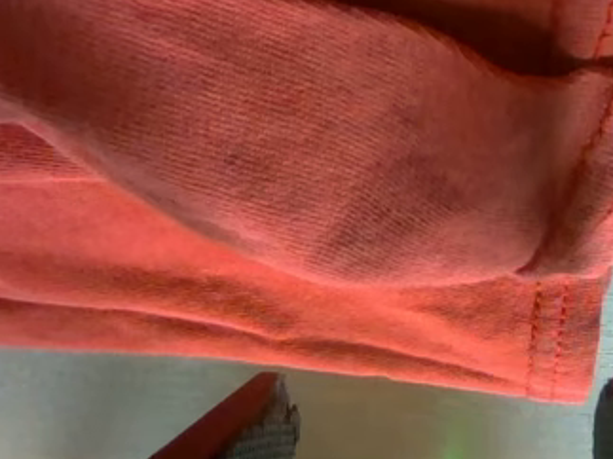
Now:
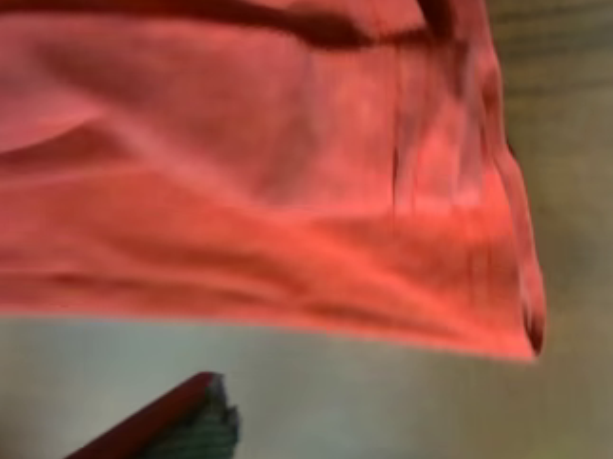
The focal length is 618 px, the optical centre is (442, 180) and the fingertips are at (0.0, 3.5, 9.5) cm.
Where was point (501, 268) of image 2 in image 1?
[580, 313]
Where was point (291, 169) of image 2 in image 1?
[386, 227]
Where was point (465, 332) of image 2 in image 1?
[506, 376]
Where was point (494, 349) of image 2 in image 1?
[539, 394]
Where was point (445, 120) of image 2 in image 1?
out of view
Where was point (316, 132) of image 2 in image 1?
[443, 179]
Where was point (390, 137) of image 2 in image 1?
[557, 194]
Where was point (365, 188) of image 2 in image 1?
[495, 260]
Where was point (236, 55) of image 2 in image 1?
[324, 53]
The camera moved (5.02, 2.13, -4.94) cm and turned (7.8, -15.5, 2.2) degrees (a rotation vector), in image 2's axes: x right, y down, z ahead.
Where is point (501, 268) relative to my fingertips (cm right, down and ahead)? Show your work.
Match in image 1: (580, 313)
Lens distortion: small
Corrected for the turn = (580, 313) rotated by (-7.8, 15.5, -2.2) degrees = (791, 415)
Disparity in x = 791 - 501 = 290 px
Pixels from centre = 791 - 442 = 349 px
Depth = (focal length * move right - pixels from centre * move ahead) / disparity = (618 * 5.02 - 349 * (-4.94)) / 290 = (3102.36 - (-1724.06)) / 290 = 4826.42 / 290 = 16.6 cm
Right of the camera = (x - centre x) * depth / focal length = (501 - 442) * 16.6 / 618 = 1.6 cm
Down from the camera = (y - centre y) * depth / focal length = (268 - 180) * 16.6 / 618 = 2.4 cm
From the fingertips = (right, down, depth) - fingertips = (1.6, 2.4, 16.6) - (0.0, 3.5, 9.5) = (1.6, -1.1, 7.1) cm
Is that point where the fingertips would close? no
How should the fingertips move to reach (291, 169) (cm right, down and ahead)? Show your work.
Match in image 1: (386, 227)
Lens distortion: small
Corrected for the turn = (386, 227) rotated by (-7.8, 15.5, -2.2) degrees = (559, 314)
Disparity in x = 559 - 291 = 268 px
Pixels from centre = 559 - 442 = 117 px
Depth = (focal length * move right - pixels from centre * move ahead) / disparity = (618 * 5.02 - 117 * (-4.94)) / 268 = (3102.36 - (-577.98)) / 268 = 3680.34 / 268 = 13.7 cm
Right of the camera = (x - centre x) * depth / focal length = (291 - 442) * 13.7 / 618 = -3.3 cm
Down from the camera = (y - centre y) * depth / focal length = (169 - 180) * 13.7 / 618 = -0.2 cm
From the fingertips = (right, down, depth) - fingertips = (-3.3, -0.2, 13.7) - (0.0, 3.5, 9.5) = (-3.3, -3.7, 4.2) cm
Is that point where the fingertips would close? no
